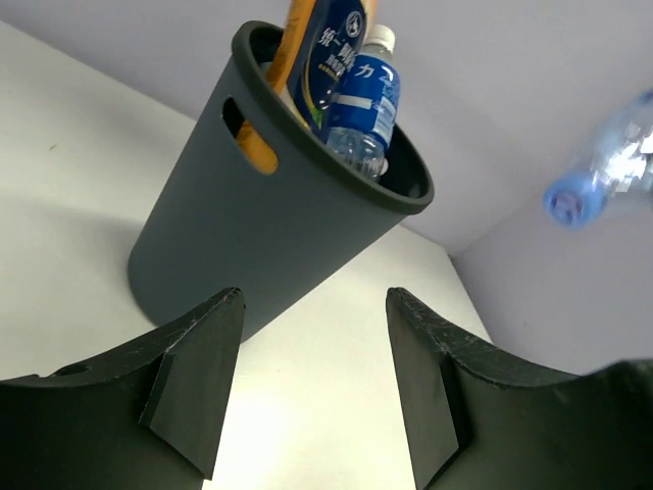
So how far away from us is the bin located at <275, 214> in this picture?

28 cm

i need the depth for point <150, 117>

56 cm

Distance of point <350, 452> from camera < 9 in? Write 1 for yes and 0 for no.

0

